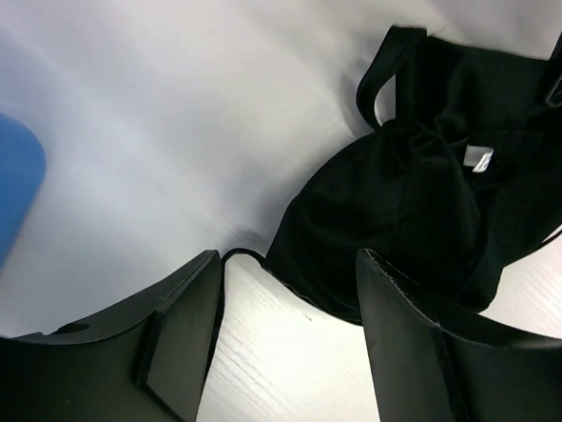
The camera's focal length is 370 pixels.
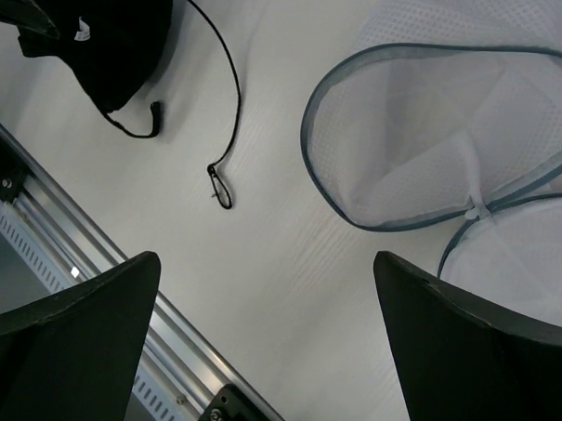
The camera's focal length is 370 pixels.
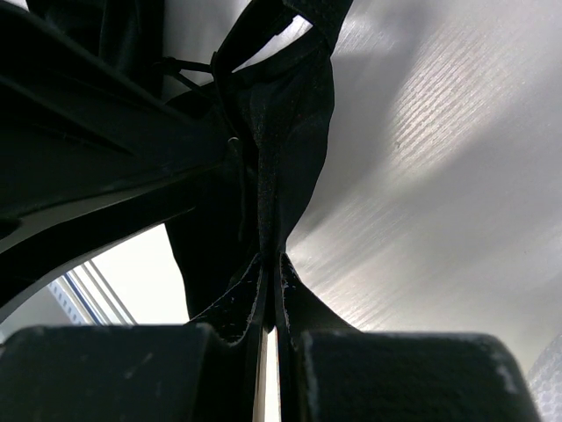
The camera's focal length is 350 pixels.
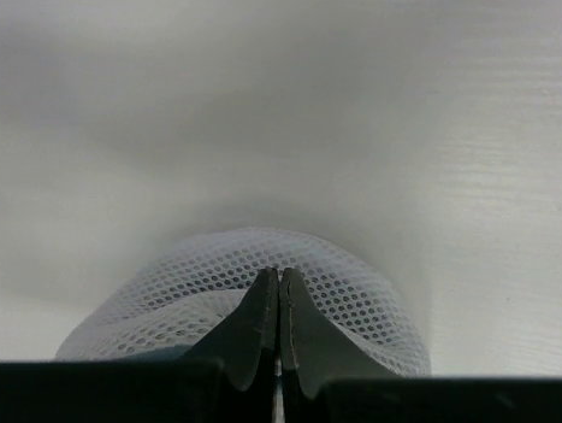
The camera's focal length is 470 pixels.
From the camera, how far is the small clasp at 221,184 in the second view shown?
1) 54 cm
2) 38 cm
2
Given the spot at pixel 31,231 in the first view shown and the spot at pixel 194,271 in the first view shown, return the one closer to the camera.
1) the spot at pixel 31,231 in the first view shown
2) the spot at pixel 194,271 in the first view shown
2
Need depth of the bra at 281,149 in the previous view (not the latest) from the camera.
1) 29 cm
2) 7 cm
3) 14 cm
3
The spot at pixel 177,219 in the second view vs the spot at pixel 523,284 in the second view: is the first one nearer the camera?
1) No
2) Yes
1
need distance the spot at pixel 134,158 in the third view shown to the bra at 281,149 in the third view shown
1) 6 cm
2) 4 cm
1
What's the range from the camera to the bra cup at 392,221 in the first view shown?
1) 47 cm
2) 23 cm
2
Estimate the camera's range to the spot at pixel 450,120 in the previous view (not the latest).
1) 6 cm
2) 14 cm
2
